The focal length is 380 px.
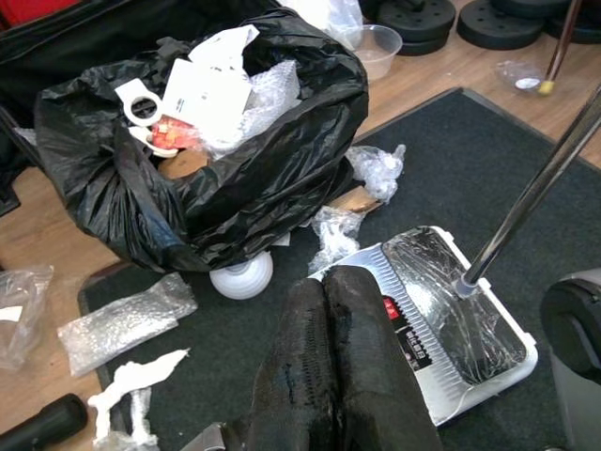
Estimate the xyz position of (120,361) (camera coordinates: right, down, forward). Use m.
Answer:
(-0.285, 0.210, 0.586)

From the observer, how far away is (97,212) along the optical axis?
479mm

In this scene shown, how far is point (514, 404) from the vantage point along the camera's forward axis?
0.520 metres

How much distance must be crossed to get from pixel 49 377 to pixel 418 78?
0.979m

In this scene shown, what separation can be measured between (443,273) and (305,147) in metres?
0.295

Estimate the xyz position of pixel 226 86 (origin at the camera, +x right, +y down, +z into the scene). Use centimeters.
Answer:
(-13.0, -23.0, 63.2)

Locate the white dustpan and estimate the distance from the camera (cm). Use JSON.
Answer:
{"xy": [441, 324], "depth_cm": 52.6}

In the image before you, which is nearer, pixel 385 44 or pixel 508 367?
pixel 508 367

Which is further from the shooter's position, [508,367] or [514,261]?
[514,261]

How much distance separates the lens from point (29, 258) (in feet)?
2.389

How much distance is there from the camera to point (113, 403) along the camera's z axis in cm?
54.2

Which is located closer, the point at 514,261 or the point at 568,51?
the point at 514,261

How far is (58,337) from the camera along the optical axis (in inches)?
24.61

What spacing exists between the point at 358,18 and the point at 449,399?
3.011 feet

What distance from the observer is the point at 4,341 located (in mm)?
595

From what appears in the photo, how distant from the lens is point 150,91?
686mm

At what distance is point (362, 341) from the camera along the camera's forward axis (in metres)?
0.068

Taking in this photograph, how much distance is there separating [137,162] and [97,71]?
265mm
